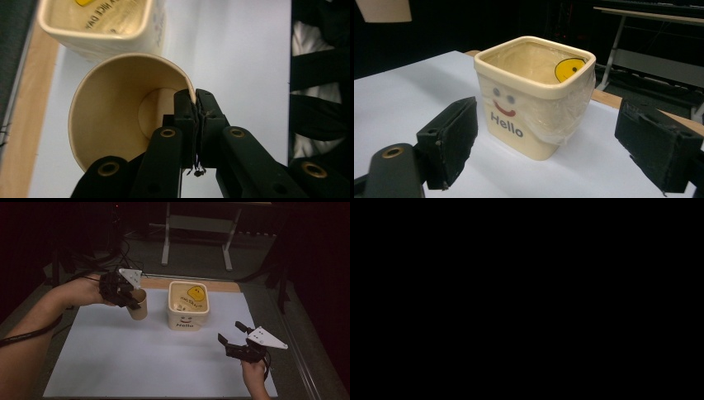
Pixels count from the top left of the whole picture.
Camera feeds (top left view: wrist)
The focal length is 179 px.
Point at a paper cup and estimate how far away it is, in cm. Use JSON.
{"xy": [124, 111], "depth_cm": 16.6}
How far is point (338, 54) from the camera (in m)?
0.32
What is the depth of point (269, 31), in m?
0.37
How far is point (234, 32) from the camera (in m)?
0.38
